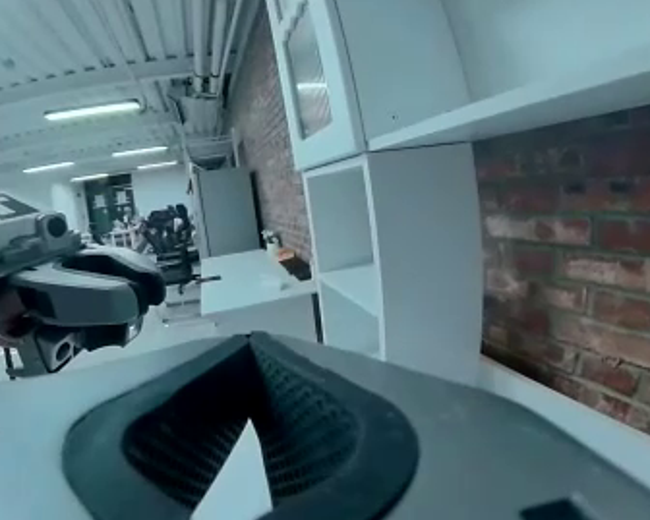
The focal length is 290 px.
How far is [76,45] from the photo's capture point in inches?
61.62

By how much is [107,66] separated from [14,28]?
1.245 m

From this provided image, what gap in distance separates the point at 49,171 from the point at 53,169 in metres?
0.072

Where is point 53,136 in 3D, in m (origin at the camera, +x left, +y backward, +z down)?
(3.611, -2.577, -1.526)

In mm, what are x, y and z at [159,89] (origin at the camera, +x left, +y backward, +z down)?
(2003, -2798, -2084)

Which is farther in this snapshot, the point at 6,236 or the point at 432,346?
the point at 432,346

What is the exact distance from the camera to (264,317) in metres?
1.332

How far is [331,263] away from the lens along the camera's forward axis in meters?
0.745

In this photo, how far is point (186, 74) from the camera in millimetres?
2579

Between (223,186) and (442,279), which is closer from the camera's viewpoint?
(442,279)

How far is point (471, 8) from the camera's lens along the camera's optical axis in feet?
1.273

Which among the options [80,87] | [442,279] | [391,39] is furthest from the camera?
[80,87]

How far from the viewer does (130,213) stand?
3.337 meters

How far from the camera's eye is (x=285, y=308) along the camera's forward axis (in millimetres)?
1356

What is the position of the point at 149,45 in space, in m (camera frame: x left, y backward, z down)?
(1.696, -2.050, -2.139)

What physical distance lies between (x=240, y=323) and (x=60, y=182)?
3746 millimetres

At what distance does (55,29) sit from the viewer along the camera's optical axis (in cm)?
123.3

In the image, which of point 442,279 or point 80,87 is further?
point 80,87

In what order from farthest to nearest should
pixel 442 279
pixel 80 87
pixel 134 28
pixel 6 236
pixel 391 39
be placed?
pixel 80 87 → pixel 134 28 → pixel 442 279 → pixel 391 39 → pixel 6 236

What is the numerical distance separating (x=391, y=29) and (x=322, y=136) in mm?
221

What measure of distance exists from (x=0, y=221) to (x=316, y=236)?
0.620 metres

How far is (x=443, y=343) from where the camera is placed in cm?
54.9
